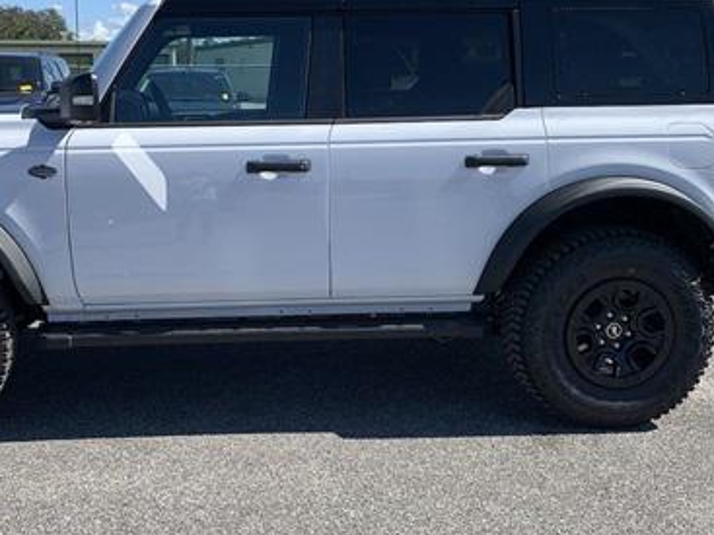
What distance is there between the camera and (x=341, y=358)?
5070mm

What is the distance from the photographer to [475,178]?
12.9 ft

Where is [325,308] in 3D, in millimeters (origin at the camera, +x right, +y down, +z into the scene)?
(-140, 178, 4051)

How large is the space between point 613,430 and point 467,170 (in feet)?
4.39

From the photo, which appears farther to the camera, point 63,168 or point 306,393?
point 306,393

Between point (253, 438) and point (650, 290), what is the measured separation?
1.84 m

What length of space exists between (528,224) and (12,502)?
2333 mm

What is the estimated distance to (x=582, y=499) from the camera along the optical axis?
3532 mm

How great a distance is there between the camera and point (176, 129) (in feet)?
12.4

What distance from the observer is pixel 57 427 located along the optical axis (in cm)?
405

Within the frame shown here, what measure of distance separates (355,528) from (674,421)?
1807 millimetres

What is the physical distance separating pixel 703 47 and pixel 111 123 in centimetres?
258

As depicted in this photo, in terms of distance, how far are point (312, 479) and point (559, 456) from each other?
1047 millimetres

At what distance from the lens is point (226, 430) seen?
4.06 m

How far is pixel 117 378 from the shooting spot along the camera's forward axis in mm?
4702

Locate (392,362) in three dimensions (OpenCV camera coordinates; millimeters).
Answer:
(184, 513, 5044)

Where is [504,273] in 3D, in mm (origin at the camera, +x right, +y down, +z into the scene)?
(626, 22, 4008)

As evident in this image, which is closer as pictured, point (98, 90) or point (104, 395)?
point (98, 90)

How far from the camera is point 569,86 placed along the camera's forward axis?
13.3 feet

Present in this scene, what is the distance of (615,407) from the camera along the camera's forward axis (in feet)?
13.6

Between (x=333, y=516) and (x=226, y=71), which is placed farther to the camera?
(x=226, y=71)
